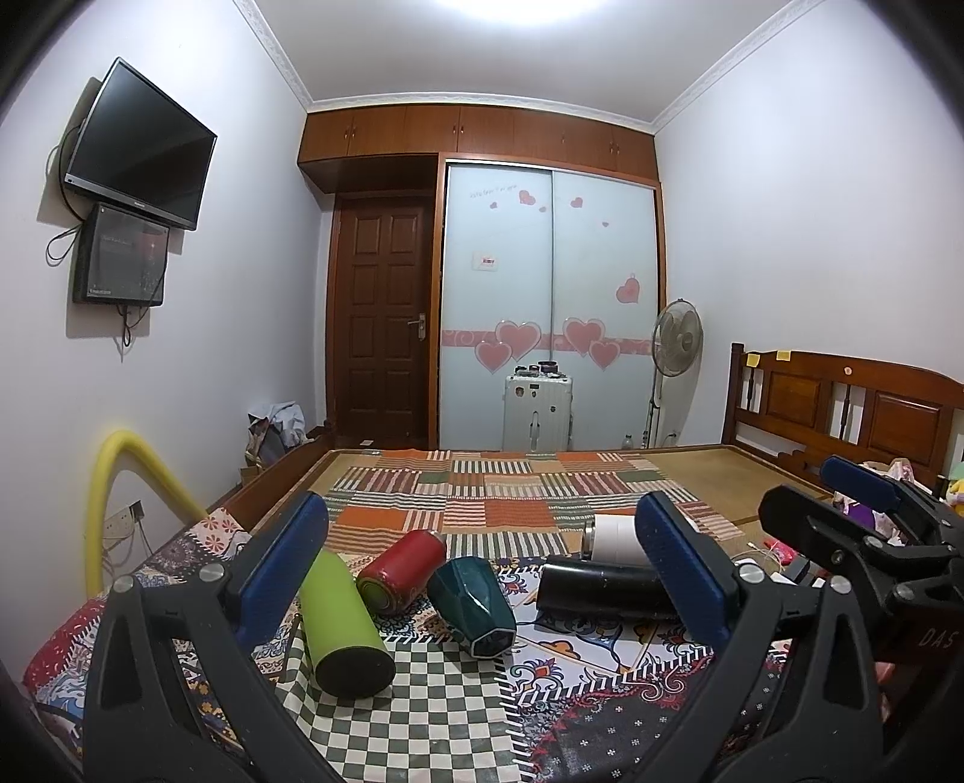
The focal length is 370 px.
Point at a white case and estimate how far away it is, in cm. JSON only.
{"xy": [537, 422], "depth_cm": 196.2}
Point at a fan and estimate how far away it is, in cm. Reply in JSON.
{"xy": [678, 332], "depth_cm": 179.3}
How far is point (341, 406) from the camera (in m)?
2.88
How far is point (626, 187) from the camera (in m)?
2.17
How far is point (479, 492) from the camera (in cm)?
110.5
